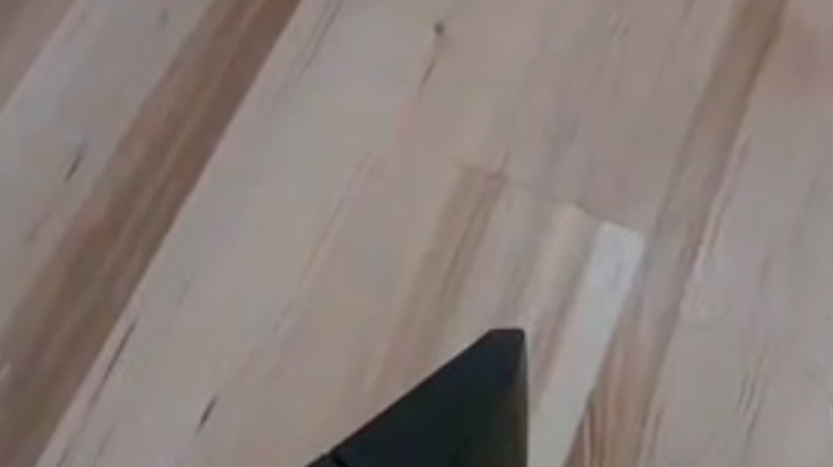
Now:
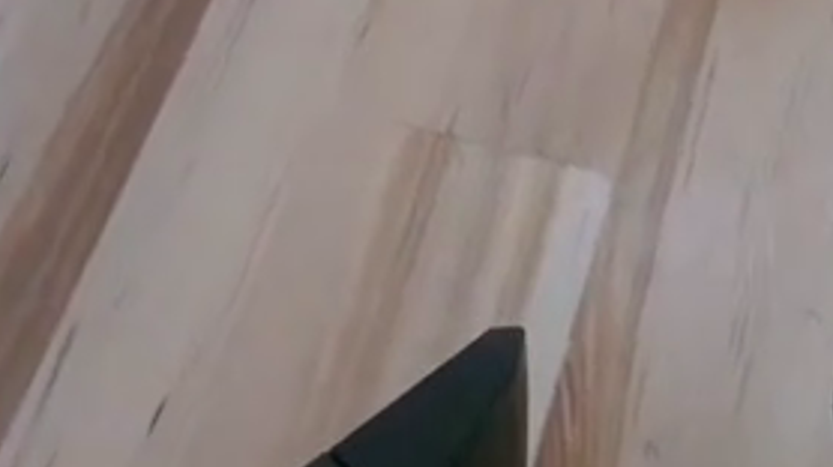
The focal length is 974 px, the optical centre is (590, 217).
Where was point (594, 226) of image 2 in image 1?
[626, 277]
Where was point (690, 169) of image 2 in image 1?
[717, 234]
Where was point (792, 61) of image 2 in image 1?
[817, 145]
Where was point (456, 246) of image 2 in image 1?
[499, 283]
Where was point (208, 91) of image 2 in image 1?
[277, 111]
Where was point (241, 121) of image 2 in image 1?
[306, 143]
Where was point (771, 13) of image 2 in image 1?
[802, 99]
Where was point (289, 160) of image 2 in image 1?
[349, 184]
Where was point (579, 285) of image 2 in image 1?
[608, 331]
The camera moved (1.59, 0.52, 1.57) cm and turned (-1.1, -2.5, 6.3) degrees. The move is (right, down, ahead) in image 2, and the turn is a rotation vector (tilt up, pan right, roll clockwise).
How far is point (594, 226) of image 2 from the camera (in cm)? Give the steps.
In image 1: (626, 277)
Lens distortion: small
Without the rotation = (626, 277) rotated by (1.1, 2.5, -6.3) degrees = (674, 252)
Parallax in x = 674 - 594 = 80 px
Pixels from centre = 674 - 590 = 84 px
Depth = (focal length · move right - pixels from centre · move ahead) / parallax = (974 · 1.59 - 84 · 1.57) / 80 = (1548.66 - 131.88) / 80 = 1416.78 / 80 = 17.7 cm
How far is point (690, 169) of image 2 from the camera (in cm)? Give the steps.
In image 1: (717, 234)
Lens distortion: small
Without the rotation = (717, 234) rotated by (1.1, 2.5, -6.3) degrees = (760, 199)
Parallax in x = 760 - 690 = 70 px
Pixels from centre = 760 - 590 = 170 px
Depth = (focal length · move right - pixels from centre · move ahead) / parallax = (974 · 1.59 - 170 · 1.57) / 70 = (1548.66 - 266.9) / 70 = 1281.76 / 70 = 18.3 cm
